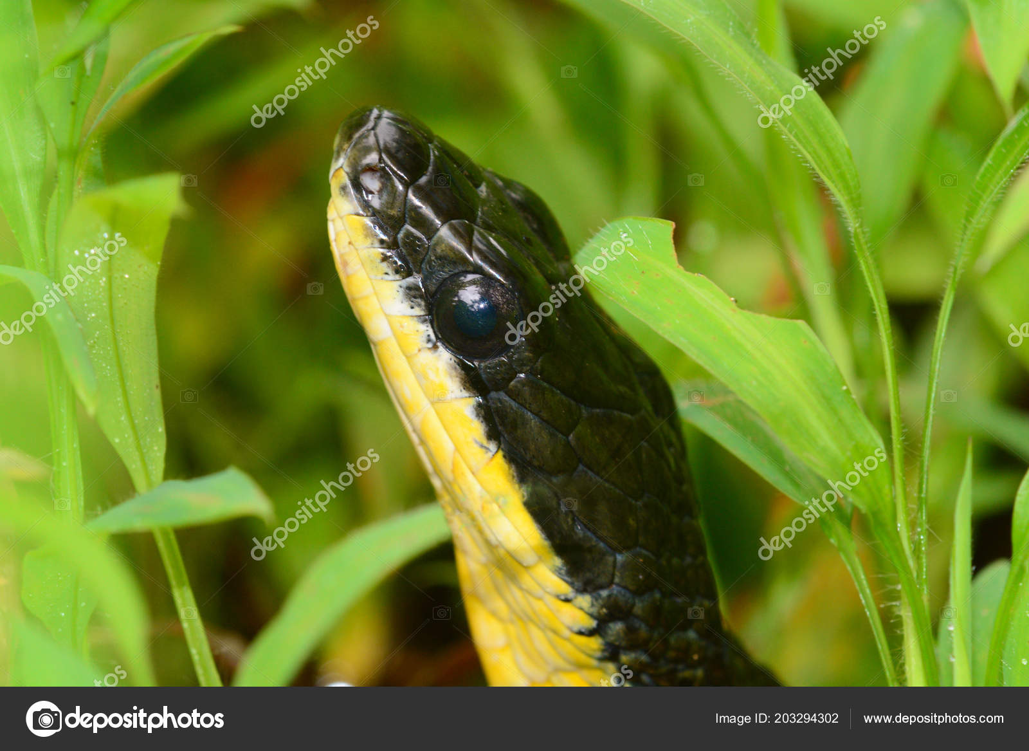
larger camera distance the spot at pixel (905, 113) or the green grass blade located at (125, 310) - The spot at pixel (905, 113)
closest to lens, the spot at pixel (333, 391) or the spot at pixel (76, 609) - The spot at pixel (76, 609)
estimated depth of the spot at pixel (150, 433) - 81 mm
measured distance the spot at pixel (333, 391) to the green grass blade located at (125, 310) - 40 mm
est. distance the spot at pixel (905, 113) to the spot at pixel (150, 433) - 77 mm
